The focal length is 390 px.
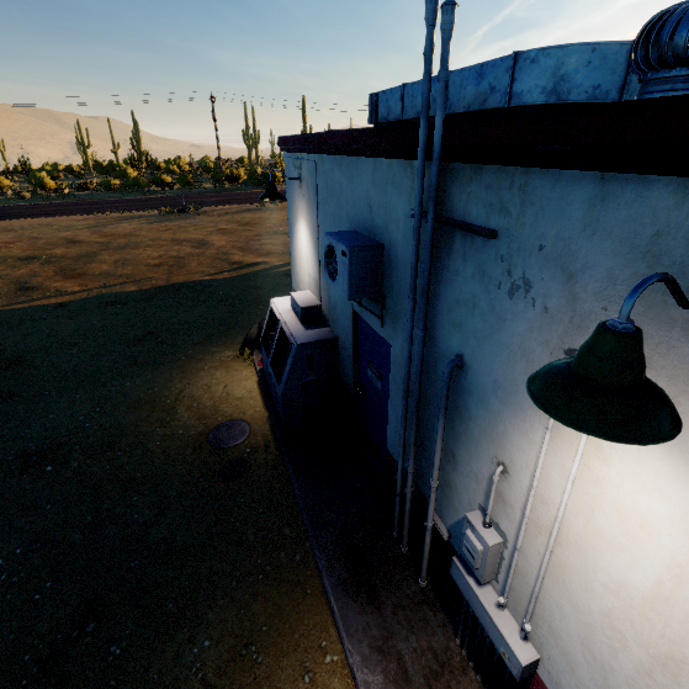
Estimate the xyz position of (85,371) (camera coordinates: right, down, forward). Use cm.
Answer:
(-564, 57, 867)

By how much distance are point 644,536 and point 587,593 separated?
62 cm

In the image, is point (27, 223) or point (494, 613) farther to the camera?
point (27, 223)

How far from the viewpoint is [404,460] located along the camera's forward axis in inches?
170

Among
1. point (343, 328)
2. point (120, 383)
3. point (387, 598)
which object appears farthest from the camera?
point (120, 383)

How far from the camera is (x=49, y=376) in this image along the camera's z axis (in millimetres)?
8558

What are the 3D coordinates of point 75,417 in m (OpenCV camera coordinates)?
(-4.80, 1.28, 7.14)

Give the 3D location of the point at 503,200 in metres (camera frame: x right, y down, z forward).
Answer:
(0.94, -0.86, 2.29)

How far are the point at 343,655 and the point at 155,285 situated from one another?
42.1ft

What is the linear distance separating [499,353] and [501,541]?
4.55ft

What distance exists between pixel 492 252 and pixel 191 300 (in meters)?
11.4

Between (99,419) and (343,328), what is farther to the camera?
(99,419)

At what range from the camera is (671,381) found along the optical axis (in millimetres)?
1611

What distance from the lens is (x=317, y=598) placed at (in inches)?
164

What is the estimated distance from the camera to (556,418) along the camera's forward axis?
1276 mm

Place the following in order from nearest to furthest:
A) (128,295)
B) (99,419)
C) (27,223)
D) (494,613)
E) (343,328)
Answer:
(494,613) < (343,328) < (99,419) < (128,295) < (27,223)

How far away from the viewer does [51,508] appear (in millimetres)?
5388

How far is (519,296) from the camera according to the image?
2308 mm

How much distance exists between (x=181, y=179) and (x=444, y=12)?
41.0 meters

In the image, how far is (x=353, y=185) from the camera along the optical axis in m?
4.39

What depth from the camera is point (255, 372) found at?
8.10m

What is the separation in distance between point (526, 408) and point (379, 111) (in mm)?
4979

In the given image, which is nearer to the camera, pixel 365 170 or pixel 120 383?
pixel 365 170
